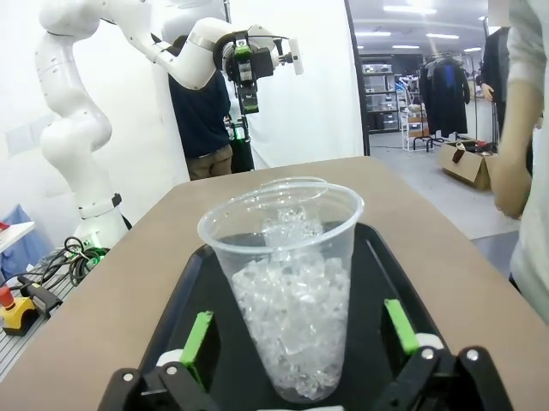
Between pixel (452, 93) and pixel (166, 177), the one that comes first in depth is pixel (166, 177).
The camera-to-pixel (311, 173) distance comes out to 0.75 m.
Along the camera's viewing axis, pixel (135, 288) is 0.39 m out.
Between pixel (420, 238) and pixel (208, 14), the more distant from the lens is pixel (208, 14).
